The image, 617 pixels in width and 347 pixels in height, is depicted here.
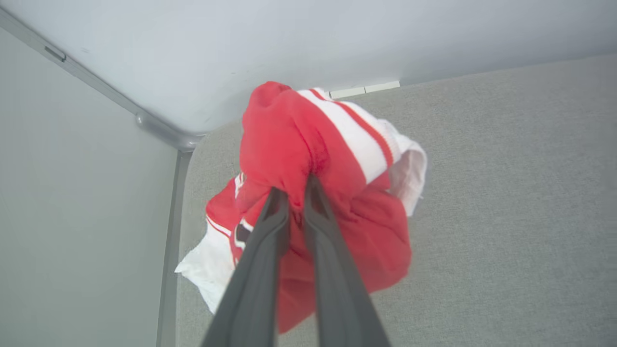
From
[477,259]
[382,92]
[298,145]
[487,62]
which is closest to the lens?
[298,145]

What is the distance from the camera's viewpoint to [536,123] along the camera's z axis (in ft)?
1.039

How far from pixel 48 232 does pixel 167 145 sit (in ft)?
1.214

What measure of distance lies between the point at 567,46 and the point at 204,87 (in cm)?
85.3

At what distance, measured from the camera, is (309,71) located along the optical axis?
53.6 centimetres

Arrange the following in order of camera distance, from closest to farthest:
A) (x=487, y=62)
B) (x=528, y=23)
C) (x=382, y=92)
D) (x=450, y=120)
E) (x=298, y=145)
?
(x=298, y=145), (x=450, y=120), (x=382, y=92), (x=528, y=23), (x=487, y=62)

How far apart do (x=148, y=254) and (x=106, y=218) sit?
142 mm

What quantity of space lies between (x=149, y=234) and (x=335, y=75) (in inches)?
23.64

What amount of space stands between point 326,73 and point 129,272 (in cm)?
63.2

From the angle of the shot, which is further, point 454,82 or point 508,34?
point 508,34

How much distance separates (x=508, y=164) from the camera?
0.979 feet

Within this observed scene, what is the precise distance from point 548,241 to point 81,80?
0.818 meters

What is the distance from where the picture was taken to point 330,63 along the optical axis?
0.521 m

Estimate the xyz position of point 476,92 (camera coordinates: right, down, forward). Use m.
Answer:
(0.259, -0.115, 0.356)

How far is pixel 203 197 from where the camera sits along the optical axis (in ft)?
1.192

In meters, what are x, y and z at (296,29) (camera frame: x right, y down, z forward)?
(-0.022, -0.257, 0.439)

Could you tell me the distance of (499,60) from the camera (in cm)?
53.3

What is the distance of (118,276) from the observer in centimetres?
47.9

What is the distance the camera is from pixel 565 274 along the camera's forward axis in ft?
0.806

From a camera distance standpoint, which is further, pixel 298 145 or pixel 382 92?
pixel 382 92

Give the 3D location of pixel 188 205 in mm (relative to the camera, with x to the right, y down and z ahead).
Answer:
(-188, 61, 367)

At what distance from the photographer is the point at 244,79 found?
0.548 m
